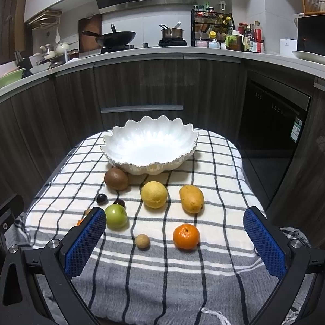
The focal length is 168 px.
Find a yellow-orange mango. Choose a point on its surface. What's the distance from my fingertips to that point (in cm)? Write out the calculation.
Where the fingertips would meet: at (176, 205), depth ≈ 12.9 cm
Yellow-orange mango: at (191, 199), depth ≈ 32.9 cm
Ahead = object depth − fingertip depth = 32.9 − 12.9 = 20.0 cm
Right of the fingertips ≈ 3.4 cm
Down from the fingertips ≈ 4.4 cm
Straight-line distance = √(ahead² + right² + down²) = √(20.0² + 3.4² + 4.4²) = 20.8 cm
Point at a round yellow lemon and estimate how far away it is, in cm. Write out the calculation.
Location: (154, 194)
Edges: (154, 180), (154, 209)
Span in the image = 209 − 180 = 29 px
Physical span ≈ 5.9 cm
Depth = focal length × physical span ÷ span in the image = 168 × 5.9 ÷ 29 = 34.2 cm
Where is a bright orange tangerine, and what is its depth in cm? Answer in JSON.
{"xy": [186, 236], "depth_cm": 25.8}
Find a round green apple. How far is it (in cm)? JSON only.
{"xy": [115, 217], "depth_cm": 28.4}
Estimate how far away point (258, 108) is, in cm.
78.2
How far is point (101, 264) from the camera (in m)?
0.233
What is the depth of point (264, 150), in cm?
75.3
